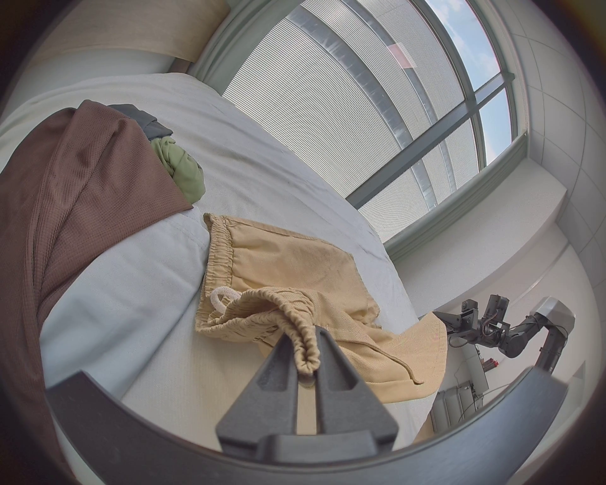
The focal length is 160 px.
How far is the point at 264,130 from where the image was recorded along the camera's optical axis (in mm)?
785

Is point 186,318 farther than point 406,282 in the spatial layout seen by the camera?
No

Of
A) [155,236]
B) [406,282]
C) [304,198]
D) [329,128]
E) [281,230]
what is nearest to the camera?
[155,236]

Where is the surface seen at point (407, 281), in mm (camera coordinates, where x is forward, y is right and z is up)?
(1763, 1274, -460)

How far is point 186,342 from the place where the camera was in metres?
0.128

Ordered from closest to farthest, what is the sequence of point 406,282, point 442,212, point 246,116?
point 246,116 → point 442,212 → point 406,282

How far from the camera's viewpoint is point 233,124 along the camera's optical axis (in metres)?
0.514

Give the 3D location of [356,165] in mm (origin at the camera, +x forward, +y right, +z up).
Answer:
(1282, 453, 662)

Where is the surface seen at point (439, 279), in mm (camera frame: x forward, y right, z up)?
(1508, 1555, -412)

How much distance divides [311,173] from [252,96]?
0.656 meters

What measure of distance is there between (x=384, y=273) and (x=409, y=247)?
1.221m

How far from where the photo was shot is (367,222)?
1.496m

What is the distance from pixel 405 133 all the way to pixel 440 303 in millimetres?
1762

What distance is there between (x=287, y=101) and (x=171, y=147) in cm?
105.0

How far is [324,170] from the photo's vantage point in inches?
50.61

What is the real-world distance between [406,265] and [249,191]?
2.077 m

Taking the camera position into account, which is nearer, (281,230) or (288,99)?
(281,230)

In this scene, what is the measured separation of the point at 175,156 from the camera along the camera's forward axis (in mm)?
181

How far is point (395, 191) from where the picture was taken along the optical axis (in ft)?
4.481

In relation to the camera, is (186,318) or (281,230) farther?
(281,230)

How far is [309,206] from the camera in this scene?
566 mm

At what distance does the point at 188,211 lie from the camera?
0.186m

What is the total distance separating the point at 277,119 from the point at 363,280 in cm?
111.7
